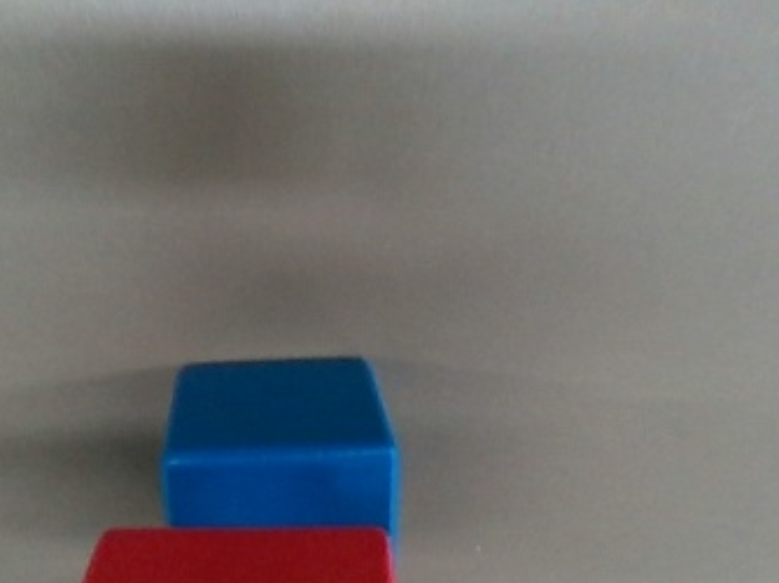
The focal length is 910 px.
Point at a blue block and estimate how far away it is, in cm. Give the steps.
Pixel: (278, 441)
Edge pixels: (167, 438), (396, 446)
Apparent size = √((396 - 167)² + (446 - 438)²) = 229 px
Actual size ≈ 4.9 cm
Depth = focal length × actual size / apparent size = 910 × 4.9 / 229 = 19.5 cm
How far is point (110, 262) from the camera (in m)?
0.219
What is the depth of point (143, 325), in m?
0.226
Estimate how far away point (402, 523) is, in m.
0.252
